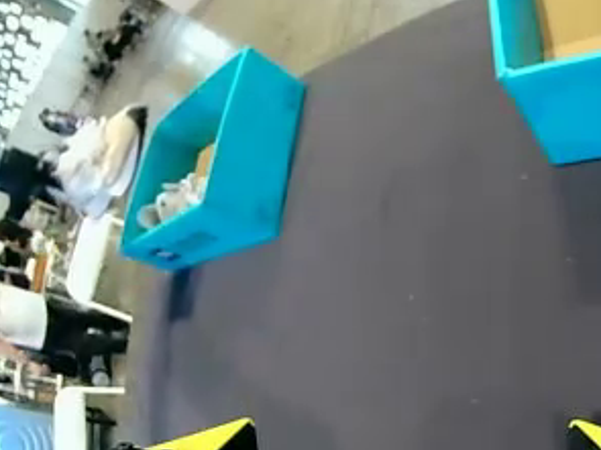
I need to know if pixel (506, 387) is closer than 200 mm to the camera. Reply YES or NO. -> NO
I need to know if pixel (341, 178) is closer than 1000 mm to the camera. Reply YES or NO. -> YES
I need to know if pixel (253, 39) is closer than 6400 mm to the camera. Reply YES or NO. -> YES
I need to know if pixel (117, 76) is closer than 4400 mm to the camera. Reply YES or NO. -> NO
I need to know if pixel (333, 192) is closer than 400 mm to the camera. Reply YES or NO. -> NO
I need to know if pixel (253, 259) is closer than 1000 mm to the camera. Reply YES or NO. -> YES
